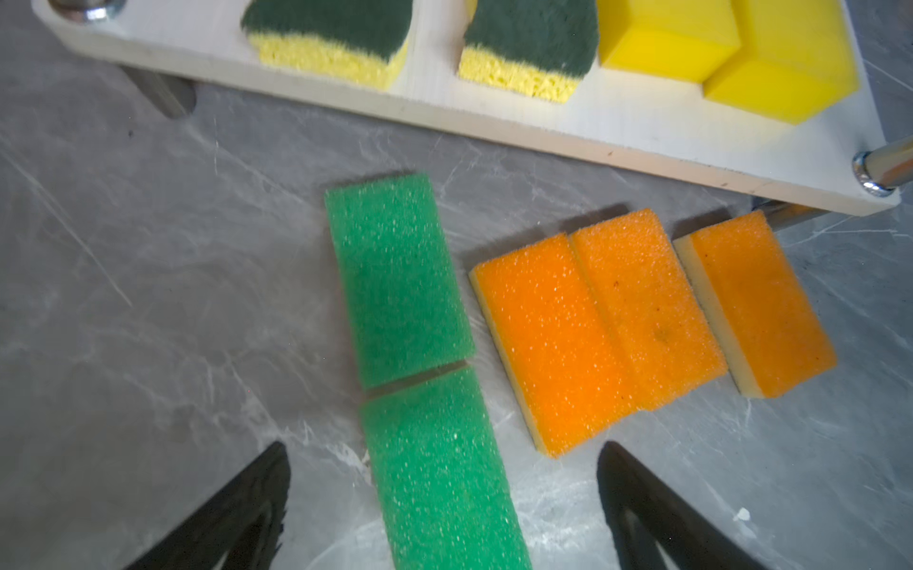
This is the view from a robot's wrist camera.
Question: If the dark-green sponge at 429,434 were pushed straight toward the plain yellow sponge at 667,38, which way would it move from the camera's view, left or right?
Answer: right

Question: Compared with the spot now at the image centre, does the plain yellow sponge at 667,38 slip out of the picture later or earlier when the camera turns right?
Answer: later

